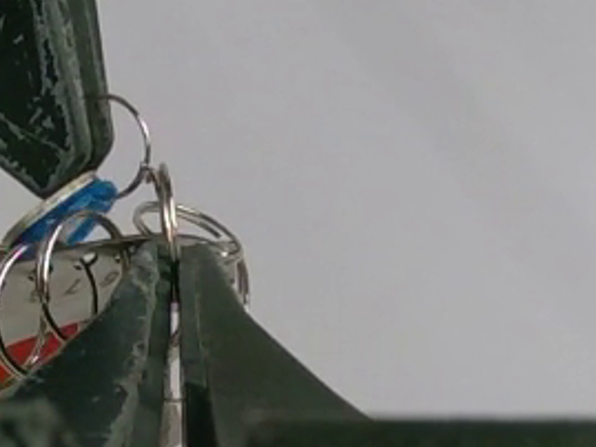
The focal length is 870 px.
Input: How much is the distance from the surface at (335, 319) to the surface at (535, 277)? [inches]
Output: 5.9in
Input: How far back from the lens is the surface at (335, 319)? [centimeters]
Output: 67.9cm
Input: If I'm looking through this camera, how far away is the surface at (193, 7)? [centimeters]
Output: 74.4cm
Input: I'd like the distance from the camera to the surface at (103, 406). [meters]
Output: 0.079m
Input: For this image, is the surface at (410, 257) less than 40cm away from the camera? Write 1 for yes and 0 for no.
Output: 0
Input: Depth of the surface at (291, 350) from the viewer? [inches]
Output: 26.7in
